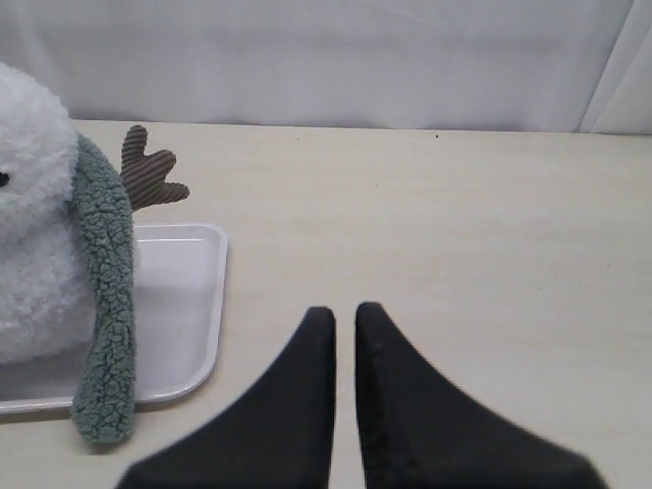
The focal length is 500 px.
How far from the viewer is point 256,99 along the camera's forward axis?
0.692 metres

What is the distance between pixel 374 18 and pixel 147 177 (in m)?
0.418

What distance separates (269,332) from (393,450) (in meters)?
0.315

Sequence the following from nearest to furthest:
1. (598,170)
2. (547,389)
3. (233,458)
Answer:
(233,458) < (547,389) < (598,170)

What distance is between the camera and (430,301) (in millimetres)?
401

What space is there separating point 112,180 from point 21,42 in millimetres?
470

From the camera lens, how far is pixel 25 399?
1.019 feet

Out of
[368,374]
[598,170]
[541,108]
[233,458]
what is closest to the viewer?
[233,458]

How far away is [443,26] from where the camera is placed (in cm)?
63.8

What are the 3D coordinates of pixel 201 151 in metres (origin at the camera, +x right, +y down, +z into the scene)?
(-0.152, -0.089, 0.616)

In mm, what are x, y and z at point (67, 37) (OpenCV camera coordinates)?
(-327, -238, 644)

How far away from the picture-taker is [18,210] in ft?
0.868

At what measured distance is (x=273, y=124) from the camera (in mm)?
715

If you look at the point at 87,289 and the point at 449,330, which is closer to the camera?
the point at 87,289

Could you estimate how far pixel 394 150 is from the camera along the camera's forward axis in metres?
0.638

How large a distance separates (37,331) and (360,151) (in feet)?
1.400

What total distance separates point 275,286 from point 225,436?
1.137ft

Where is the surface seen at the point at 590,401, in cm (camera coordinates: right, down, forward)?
(17.2, 11.5, 32.8)

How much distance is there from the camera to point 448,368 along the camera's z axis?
0.345m

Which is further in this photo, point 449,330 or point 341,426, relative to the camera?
point 449,330

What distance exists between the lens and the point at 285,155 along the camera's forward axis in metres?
0.613

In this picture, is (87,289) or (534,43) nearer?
(87,289)

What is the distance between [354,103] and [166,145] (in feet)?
0.843
